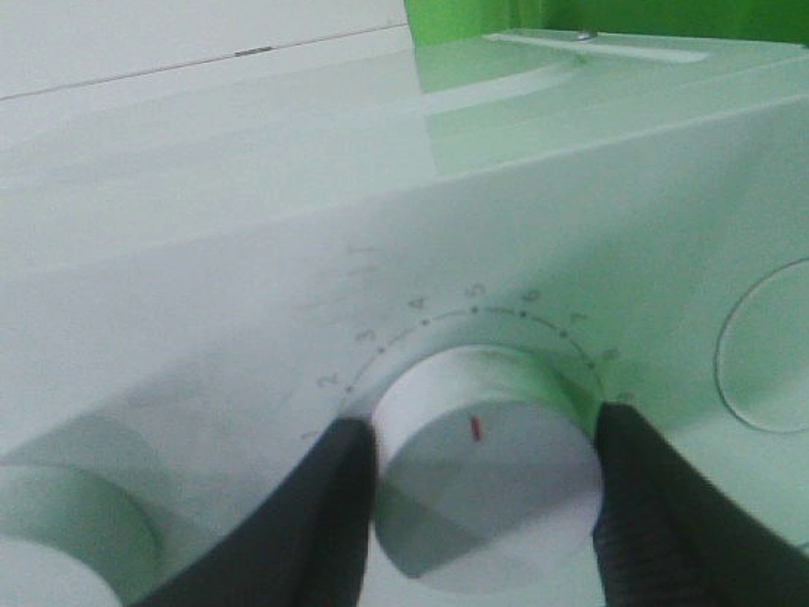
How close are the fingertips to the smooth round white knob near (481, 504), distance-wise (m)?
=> It's 0.011 meters.
